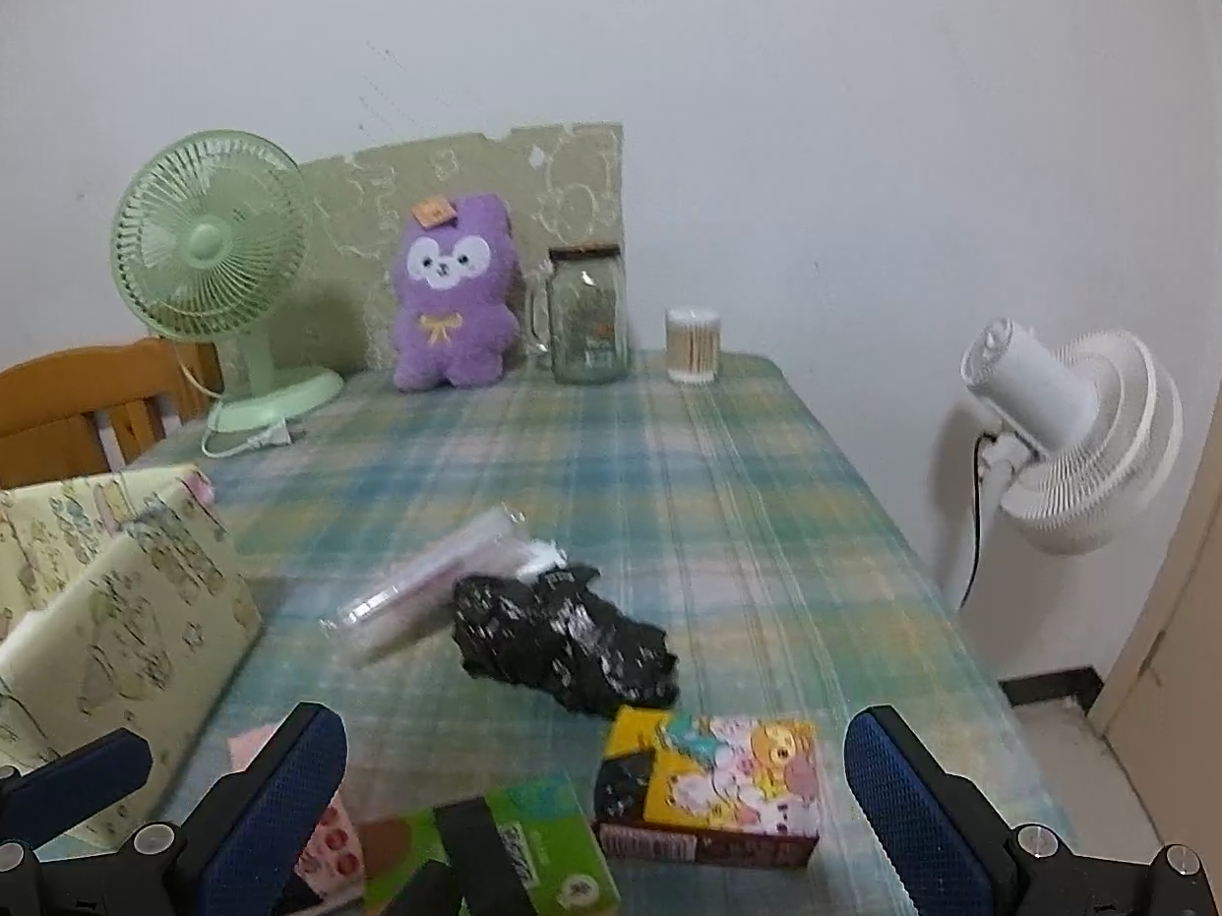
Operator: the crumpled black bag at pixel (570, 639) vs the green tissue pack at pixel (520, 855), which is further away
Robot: From the camera's viewpoint, the farther of the crumpled black bag at pixel (570, 639) and the green tissue pack at pixel (520, 855) is the crumpled black bag.
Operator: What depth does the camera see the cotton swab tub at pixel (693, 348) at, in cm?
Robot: From the viewpoint of this photo, the cotton swab tub at pixel (693, 348) is 57.9 cm away.
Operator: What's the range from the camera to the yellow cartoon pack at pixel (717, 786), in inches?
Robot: The yellow cartoon pack at pixel (717, 786) is at a depth of 7.1 in.
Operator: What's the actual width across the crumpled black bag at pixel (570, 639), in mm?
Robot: The physical width of the crumpled black bag at pixel (570, 639) comes out to 60 mm.
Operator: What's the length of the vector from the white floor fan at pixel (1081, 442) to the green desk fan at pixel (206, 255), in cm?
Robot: From the white floor fan at pixel (1081, 442) to the green desk fan at pixel (206, 255) it is 91.5 cm.
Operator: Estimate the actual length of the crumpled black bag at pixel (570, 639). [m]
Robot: End to end, the crumpled black bag at pixel (570, 639) spans about 0.086 m.
